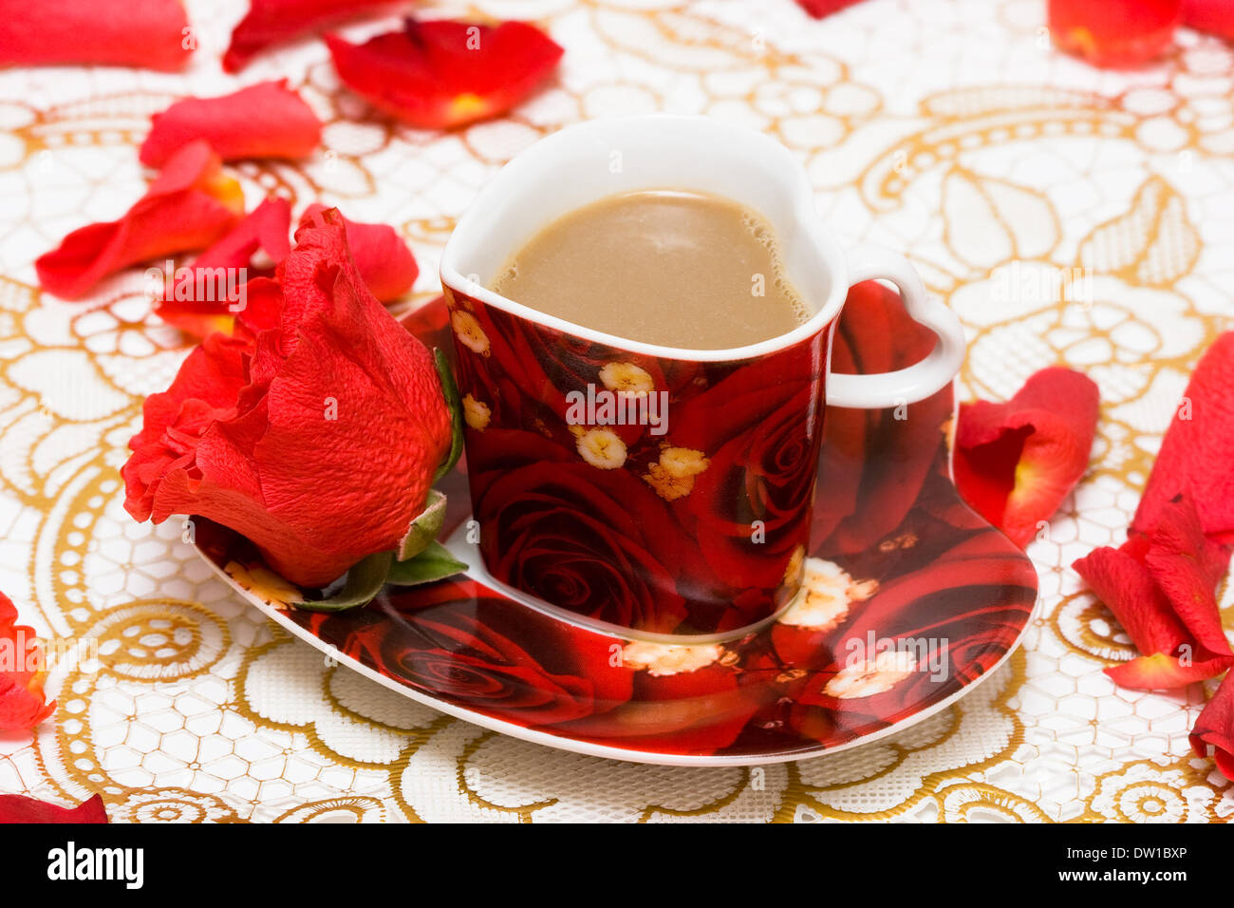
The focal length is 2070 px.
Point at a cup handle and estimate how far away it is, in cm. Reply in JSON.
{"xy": [921, 312], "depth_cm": 38.3}
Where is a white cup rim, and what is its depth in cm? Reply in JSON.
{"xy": [678, 143], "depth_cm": 39.8}
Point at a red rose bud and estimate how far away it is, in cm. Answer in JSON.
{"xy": [301, 422], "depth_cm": 34.7}
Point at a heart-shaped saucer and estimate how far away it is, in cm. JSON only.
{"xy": [727, 695], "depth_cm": 37.0}
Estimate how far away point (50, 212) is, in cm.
48.7
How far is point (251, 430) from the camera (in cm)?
34.7
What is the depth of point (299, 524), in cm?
35.9
